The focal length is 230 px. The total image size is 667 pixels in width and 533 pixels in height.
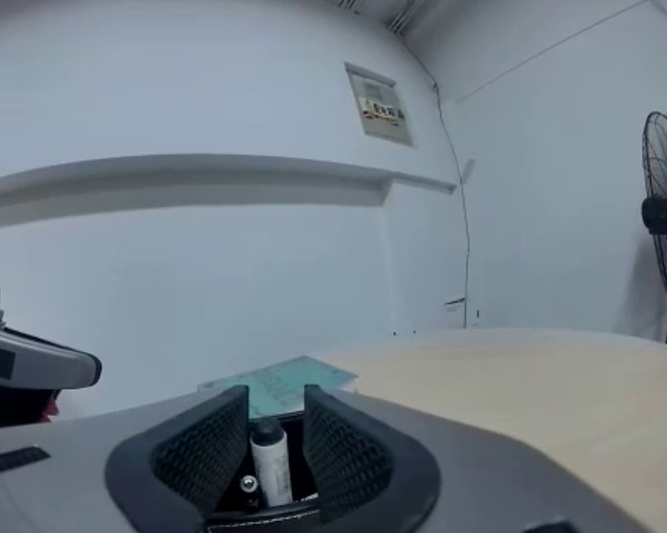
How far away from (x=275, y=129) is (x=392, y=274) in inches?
38.57

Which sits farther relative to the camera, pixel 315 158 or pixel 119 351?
pixel 315 158

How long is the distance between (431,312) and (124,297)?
62.41 inches

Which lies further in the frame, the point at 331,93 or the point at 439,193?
the point at 439,193

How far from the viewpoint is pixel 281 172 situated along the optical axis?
1.02 meters

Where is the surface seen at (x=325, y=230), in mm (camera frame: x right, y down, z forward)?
(-39, -175, 1153)

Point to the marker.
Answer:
(272, 464)

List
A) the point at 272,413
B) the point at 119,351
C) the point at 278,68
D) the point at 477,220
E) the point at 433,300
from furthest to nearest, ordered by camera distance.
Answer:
the point at 477,220
the point at 433,300
the point at 278,68
the point at 119,351
the point at 272,413

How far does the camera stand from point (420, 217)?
1.41m

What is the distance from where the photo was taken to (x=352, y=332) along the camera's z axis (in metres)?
1.21

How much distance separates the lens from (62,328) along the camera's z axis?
495 mm

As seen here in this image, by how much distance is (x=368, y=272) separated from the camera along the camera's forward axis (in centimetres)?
128.3

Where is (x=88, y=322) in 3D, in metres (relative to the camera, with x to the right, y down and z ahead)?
(-0.910, 0.219, 0.563)

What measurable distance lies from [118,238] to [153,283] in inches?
9.24

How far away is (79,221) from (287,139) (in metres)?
0.94

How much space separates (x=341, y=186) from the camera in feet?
4.04

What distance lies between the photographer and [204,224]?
2.768ft

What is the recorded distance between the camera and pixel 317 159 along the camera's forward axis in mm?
983
